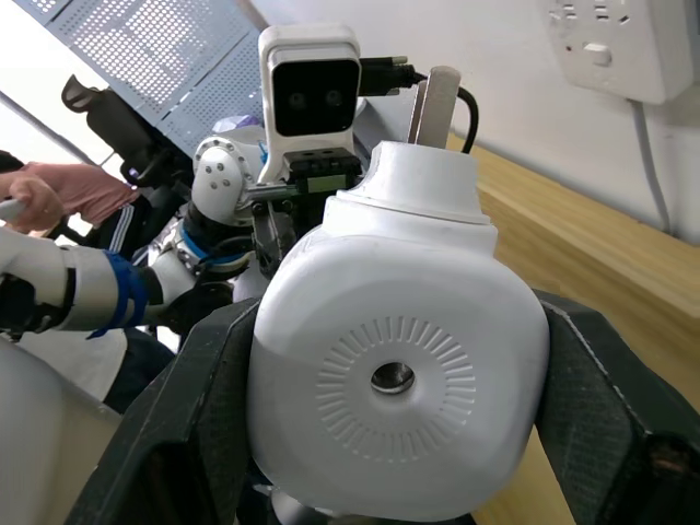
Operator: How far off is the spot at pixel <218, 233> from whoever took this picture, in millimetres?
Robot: 350
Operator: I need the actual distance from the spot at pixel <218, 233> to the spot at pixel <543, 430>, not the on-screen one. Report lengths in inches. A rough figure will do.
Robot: 12
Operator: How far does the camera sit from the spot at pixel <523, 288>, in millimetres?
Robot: 80
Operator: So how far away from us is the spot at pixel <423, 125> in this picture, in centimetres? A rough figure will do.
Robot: 9
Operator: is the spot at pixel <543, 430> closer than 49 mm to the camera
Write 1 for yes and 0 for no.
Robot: 0
